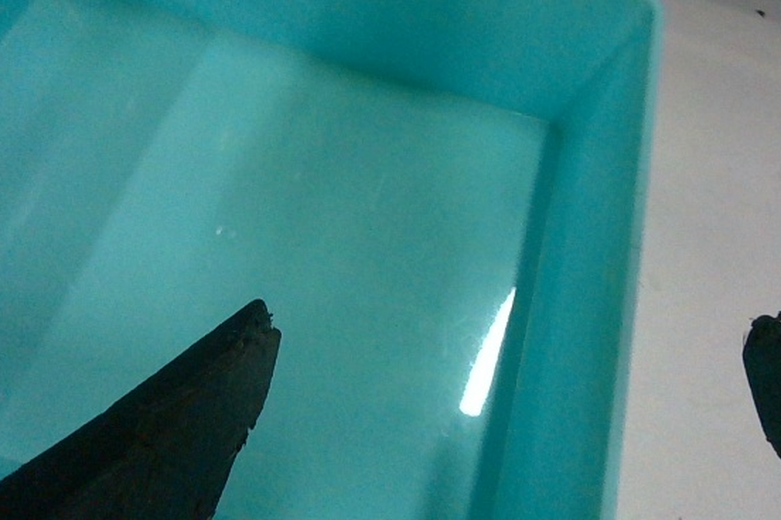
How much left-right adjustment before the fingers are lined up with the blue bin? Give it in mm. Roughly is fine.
63 millimetres left.
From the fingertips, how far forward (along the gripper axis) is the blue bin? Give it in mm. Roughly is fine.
200 millimetres.
